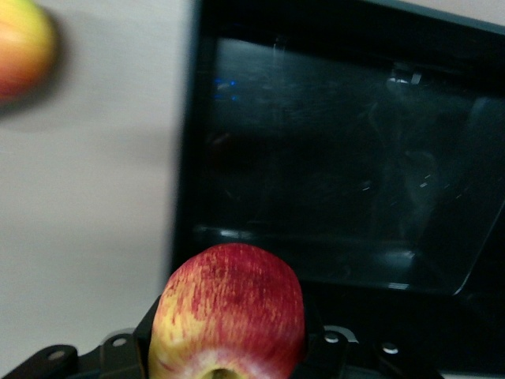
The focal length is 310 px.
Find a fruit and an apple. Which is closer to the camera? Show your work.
Fruit: at (27, 31), depth ≈ 19.2 cm
Apple: at (229, 321), depth ≈ 11.3 cm
Depths: 11.3 < 19.2
Closer to the camera: apple
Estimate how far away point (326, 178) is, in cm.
28.1
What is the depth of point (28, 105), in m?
0.240
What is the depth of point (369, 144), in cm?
27.2
